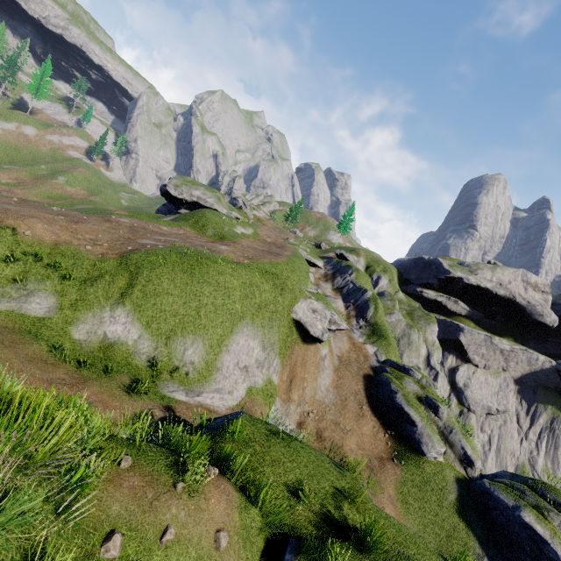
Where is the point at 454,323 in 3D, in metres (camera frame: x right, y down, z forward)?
(29.62, 7.39, 47.75)

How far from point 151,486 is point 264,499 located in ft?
9.55

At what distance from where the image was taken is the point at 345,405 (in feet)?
66.8

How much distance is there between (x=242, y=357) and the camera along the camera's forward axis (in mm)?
17297

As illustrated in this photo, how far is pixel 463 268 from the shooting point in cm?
5097

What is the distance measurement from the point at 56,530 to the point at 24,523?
80 centimetres

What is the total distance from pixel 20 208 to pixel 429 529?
3005 cm

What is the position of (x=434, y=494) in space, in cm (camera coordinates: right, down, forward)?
(897, 1250, 1636)

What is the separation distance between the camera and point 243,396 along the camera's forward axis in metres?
16.2

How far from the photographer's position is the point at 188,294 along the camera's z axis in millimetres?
16562

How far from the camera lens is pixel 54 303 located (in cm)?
1354

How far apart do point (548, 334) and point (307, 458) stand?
213ft

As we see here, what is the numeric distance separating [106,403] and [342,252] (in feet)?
142

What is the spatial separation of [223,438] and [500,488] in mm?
17580

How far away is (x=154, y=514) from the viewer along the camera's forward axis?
5.32m

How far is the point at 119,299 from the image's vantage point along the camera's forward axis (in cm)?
1494

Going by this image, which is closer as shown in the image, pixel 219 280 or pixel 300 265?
pixel 219 280

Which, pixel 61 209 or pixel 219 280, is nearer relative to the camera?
pixel 219 280

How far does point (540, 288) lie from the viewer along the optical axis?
4853 cm

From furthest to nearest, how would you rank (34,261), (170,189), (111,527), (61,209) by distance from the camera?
(170,189)
(61,209)
(34,261)
(111,527)

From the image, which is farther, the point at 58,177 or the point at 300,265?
the point at 58,177

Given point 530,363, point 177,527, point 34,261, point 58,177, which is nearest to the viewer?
point 177,527

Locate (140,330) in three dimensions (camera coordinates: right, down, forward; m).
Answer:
(-7.29, 2.63, 14.63)
